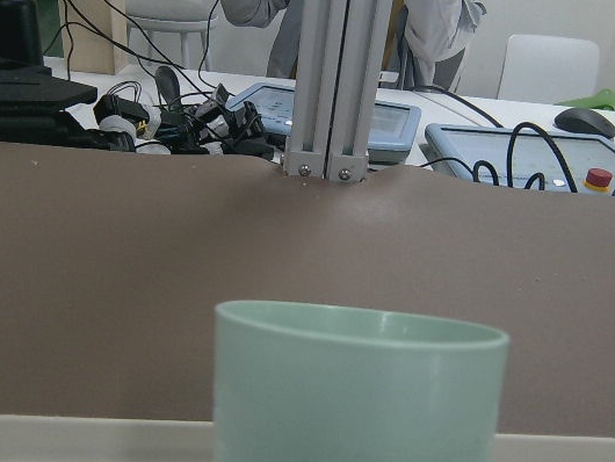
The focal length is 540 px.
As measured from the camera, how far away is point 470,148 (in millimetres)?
772

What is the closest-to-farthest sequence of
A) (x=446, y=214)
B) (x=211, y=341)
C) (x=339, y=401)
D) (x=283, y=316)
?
(x=339, y=401)
(x=283, y=316)
(x=211, y=341)
(x=446, y=214)

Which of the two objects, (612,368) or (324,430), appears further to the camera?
(612,368)

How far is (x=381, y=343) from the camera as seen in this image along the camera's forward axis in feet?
0.374

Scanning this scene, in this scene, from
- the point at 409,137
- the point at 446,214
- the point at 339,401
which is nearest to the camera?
the point at 339,401

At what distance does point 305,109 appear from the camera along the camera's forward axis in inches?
16.56

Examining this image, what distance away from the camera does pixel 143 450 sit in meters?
0.209

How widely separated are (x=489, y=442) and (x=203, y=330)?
0.153 m

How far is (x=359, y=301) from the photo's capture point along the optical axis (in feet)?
1.024

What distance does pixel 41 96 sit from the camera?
0.496 meters

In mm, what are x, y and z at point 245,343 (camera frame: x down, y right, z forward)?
(25, -14, 122)

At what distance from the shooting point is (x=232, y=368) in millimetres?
126

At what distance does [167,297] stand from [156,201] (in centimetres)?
11.5

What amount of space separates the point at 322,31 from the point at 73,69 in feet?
2.565

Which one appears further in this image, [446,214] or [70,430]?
[446,214]

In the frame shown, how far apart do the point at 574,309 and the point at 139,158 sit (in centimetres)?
34.3

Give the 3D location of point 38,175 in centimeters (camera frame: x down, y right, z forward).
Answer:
(-4.2, -20.3, 40.5)

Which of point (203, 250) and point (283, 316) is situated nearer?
point (283, 316)

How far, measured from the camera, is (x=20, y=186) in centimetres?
38.8

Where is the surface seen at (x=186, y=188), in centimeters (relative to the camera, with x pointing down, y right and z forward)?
(-3.2, -9.3, 41.0)

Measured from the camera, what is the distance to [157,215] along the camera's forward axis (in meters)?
0.372

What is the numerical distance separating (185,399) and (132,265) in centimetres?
11.0

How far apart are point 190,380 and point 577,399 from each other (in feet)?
0.604
